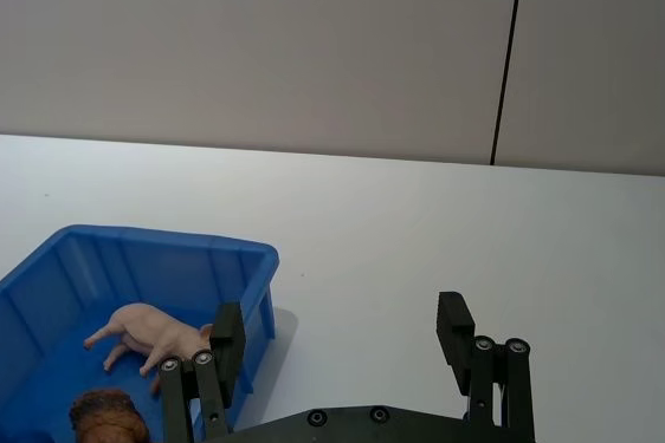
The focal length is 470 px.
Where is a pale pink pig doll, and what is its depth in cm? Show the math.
Pixel: (148, 332)
Endpoints: (142, 376), (153, 306)
Size in the image = √((153 − 142)² + (376 − 306)²) = 71 px
True size ≈ 5.0 cm
Depth = focal length × true size ÷ size in the image = 470 × 5.0 ÷ 71 = 33.1 cm
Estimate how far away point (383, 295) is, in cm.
38.2
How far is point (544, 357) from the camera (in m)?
0.325
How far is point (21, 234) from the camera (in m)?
0.477
